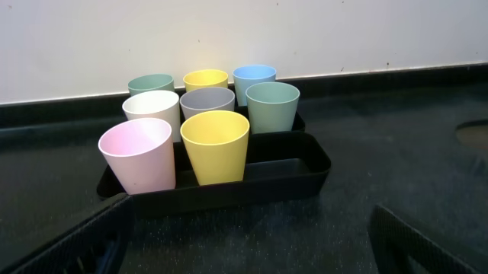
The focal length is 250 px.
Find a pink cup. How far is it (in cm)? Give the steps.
Pixel: (136, 143)
Edges: (132, 120), (142, 192)
Span in pixels = √((142 - 132)² + (192 - 120)²) = 73 px
True span ≈ 8.6 cm
Distance = focal length · true span / span in pixels = 250 · 8.6 / 73 = 29.5 cm
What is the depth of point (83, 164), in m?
0.37
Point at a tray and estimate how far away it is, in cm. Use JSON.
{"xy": [287, 160], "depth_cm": 35.3}
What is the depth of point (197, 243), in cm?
25.0
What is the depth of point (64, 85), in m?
0.45
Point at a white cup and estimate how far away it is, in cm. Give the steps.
Pixel: (155, 103)
Edges: (126, 116), (179, 116)
Span in pixels = 179 - 126 = 53 px
True span ≈ 6.8 cm
Distance = focal length · true span / span in pixels = 250 · 6.8 / 53 = 32.1 cm
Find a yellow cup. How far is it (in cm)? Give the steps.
Pixel: (214, 132)
Edges: (212, 111), (221, 182)
Span in pixels = √((221 - 212)² + (182 - 111)²) = 72 px
True span ≈ 8.5 cm
Distance = focal length · true span / span in pixels = 250 · 8.5 / 72 = 29.5 cm
